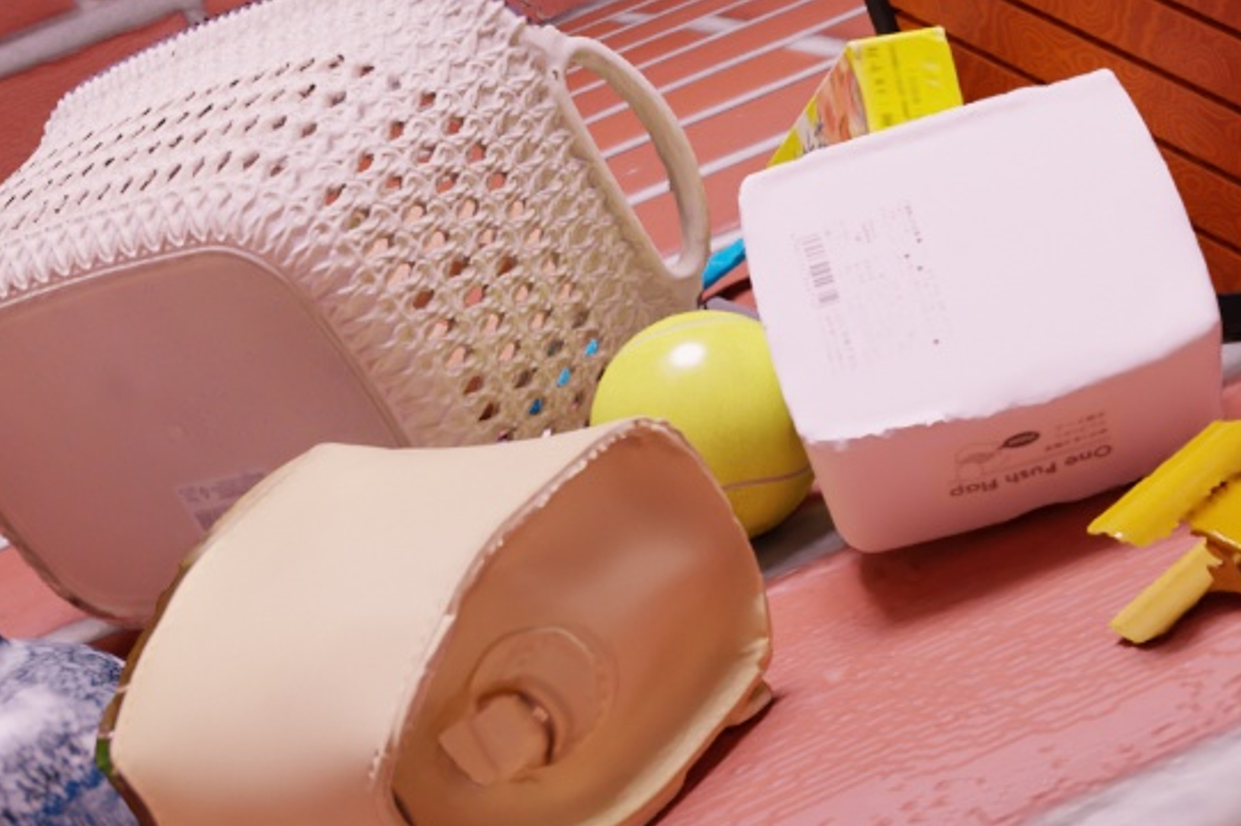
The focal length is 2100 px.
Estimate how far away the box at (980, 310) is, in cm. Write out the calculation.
Opposite edges: (778, 377), (1200, 246)
Real size ≈ 11.5 cm
Apparent size = √((1200 - 778)² + (377 - 246)²) = 442 px
Distance = focal length · real size / apparent size = 2100 · 11.5 / 442 = 54.6 cm
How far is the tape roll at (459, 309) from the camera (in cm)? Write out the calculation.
Opposite edges: (475, 174), (475, 443)
Real size ≈ 10.7 cm
Apparent size = 443 - 174 = 269 px
Distance = focal length · real size / apparent size = 2100 · 10.7 / 269 = 83.5 cm
